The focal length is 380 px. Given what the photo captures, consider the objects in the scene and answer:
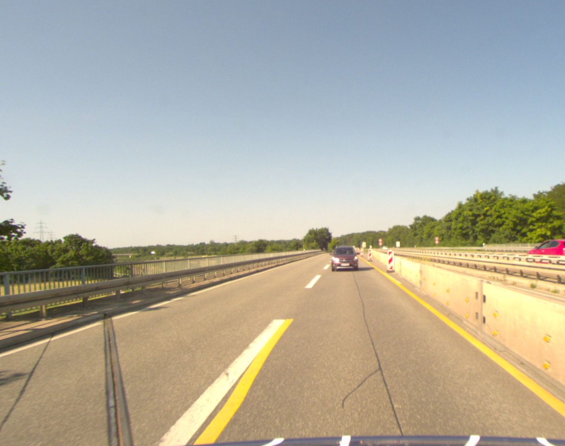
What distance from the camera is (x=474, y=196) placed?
63.2 metres

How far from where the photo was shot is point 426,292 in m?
10.4

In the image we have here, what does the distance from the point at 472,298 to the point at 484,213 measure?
61507mm

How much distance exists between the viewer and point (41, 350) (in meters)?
7.07

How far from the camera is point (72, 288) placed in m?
11.1

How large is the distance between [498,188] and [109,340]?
68.6 metres

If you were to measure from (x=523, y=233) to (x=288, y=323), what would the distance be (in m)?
59.1

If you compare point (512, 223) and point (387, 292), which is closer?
point (387, 292)

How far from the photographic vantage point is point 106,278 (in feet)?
41.3

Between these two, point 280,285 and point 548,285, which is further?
point 280,285

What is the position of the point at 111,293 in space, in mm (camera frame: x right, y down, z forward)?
(-4207, 1842, 10546)

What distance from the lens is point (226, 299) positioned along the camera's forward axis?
40.8 feet

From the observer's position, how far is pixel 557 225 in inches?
1839

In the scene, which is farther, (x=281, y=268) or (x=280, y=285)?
(x=281, y=268)

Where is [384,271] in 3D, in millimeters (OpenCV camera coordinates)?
(6303, 2938, 22061)

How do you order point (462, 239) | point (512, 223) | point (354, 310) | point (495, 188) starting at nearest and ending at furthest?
point (354, 310) → point (512, 223) → point (495, 188) → point (462, 239)

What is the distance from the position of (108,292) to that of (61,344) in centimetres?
319

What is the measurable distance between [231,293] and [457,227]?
65.6m

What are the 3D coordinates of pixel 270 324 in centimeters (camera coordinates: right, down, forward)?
(-18, 216, 813)

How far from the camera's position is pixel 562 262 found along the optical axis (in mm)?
12785

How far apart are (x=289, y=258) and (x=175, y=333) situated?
35.2m

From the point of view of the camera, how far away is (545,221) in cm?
4877

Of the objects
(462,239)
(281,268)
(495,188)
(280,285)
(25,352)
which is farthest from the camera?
(462,239)
